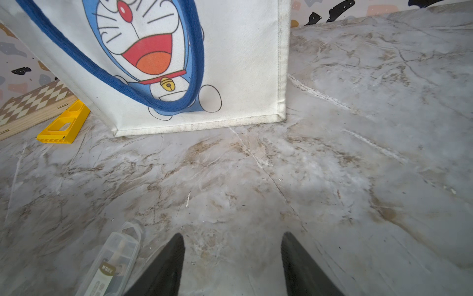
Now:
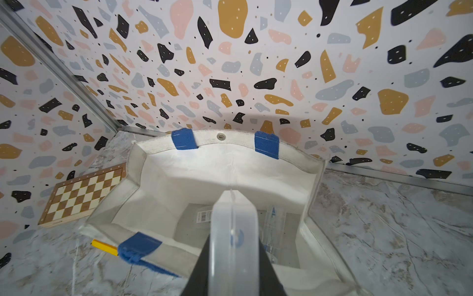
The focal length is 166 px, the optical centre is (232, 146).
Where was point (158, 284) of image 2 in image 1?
[107, 154]
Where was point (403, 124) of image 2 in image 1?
out of view
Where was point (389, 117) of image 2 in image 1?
out of view
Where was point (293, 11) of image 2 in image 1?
out of view
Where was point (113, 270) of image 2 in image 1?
[60, 155]
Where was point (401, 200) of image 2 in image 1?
[391, 24]
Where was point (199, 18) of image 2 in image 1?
out of view
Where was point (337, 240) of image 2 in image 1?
[314, 72]
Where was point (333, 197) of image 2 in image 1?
[311, 42]
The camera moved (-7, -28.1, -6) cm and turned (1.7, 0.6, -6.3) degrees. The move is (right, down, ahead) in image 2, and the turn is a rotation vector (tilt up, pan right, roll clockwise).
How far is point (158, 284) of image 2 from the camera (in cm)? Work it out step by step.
Match in image 1: (107, 154)
Lens distortion: small, but non-square pixels can throw off triangulation
Depth by eye ≈ 35.8 cm
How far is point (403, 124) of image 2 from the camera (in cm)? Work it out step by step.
Match in image 1: out of view, so can't triangulate
Depth by eye ≈ 33.1 cm
